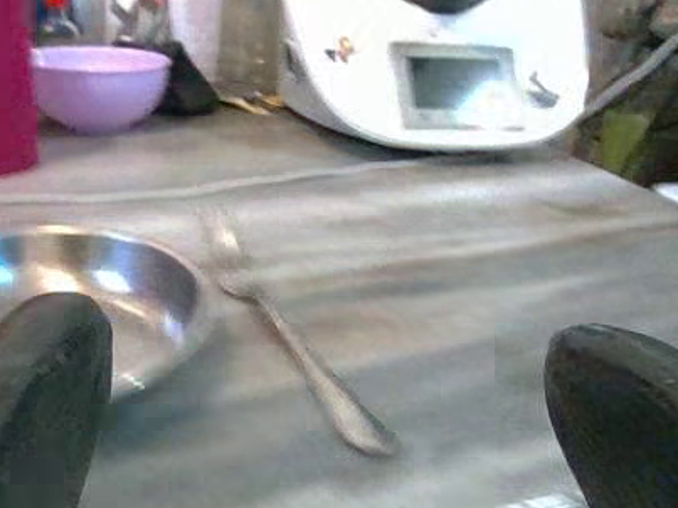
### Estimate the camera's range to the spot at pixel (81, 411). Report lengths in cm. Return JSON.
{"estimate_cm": 8.5}

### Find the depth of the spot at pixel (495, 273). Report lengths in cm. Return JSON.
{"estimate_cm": 40.3}

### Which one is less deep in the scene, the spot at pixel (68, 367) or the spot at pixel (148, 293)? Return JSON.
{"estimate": "spot at pixel (68, 367)"}

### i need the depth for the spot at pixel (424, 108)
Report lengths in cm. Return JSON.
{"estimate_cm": 59.3}

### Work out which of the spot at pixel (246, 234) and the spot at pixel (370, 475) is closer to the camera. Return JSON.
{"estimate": "spot at pixel (370, 475)"}

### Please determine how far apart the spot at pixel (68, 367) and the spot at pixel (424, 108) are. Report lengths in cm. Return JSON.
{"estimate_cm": 54.1}

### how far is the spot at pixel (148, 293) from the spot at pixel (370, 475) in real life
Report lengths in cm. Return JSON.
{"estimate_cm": 13.4}

